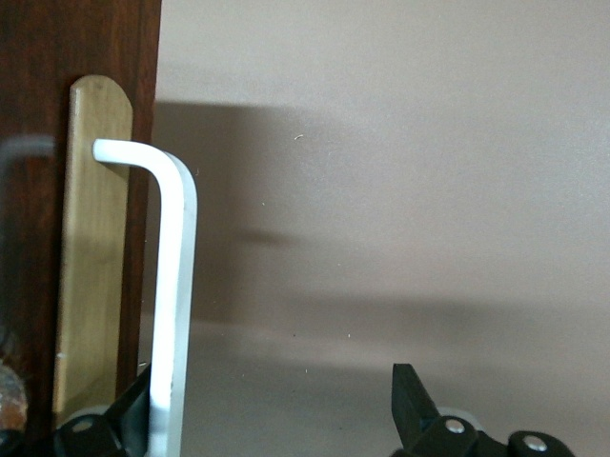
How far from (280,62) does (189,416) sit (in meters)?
0.281

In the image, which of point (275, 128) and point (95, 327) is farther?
point (275, 128)

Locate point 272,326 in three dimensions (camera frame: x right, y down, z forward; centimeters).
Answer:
(-2.7, 7.1, 28.0)

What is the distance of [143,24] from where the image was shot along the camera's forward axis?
0.148 meters

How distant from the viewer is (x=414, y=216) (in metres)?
0.266

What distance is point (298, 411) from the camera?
11.04 inches

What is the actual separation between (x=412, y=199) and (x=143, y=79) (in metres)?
0.188

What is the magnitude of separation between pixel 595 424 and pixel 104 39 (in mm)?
367

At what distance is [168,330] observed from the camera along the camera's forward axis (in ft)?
0.376

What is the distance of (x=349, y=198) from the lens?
0.270m

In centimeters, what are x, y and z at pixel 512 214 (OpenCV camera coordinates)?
(14.5, -1.3, 26.0)

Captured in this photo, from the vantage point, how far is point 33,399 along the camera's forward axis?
0.370ft

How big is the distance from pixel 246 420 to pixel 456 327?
0.174m

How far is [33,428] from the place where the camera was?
11.3 centimetres

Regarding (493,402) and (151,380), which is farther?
(493,402)

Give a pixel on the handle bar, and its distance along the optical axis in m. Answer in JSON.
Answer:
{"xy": [176, 287], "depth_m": 0.113}

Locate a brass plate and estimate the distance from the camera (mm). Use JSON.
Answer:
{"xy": [91, 248], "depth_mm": 124}

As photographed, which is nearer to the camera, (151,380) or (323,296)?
(151,380)

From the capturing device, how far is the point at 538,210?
0.846 feet
